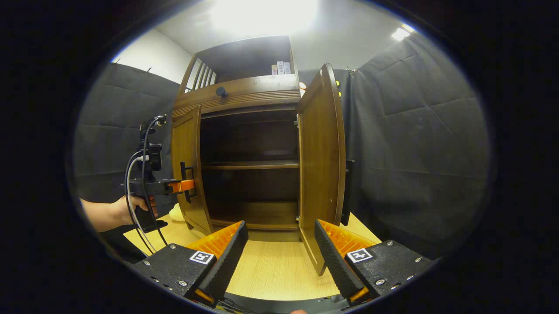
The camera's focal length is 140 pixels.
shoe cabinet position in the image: (249, 144)
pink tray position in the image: Pink tray not found.
